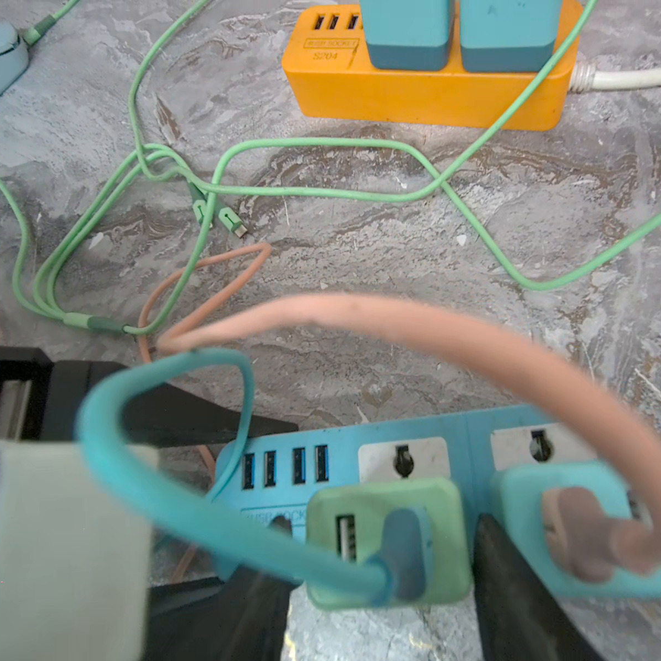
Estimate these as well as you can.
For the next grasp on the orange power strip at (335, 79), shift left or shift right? left
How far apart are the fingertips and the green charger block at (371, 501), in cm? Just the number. 1.1
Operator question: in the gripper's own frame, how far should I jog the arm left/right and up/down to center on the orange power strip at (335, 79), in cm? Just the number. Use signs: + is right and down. -3.0, -11.1
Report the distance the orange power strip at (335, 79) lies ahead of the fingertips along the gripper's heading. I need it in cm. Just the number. 18.2
